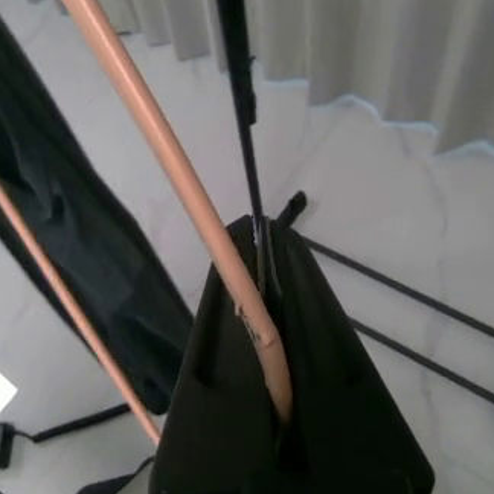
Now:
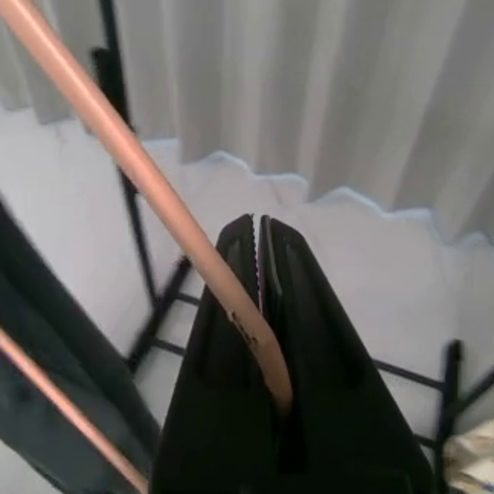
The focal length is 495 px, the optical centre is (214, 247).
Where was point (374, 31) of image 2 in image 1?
out of view
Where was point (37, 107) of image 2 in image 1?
[177, 44]
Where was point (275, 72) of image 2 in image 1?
[415, 9]
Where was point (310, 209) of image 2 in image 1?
[439, 163]
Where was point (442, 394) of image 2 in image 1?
out of view
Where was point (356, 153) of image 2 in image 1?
out of view
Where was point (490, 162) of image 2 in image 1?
out of view
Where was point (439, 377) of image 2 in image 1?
out of view
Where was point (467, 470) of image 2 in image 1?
out of view
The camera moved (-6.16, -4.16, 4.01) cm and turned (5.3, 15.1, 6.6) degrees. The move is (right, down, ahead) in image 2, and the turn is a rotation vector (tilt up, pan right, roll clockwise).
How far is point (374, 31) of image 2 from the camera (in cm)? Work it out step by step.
Same point in image 1: out of view, so can't triangulate
Depth ≈ 110.0 cm
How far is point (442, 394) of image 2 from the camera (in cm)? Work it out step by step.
Same point in image 1: out of view, so can't triangulate
Depth ≈ 112.3 cm
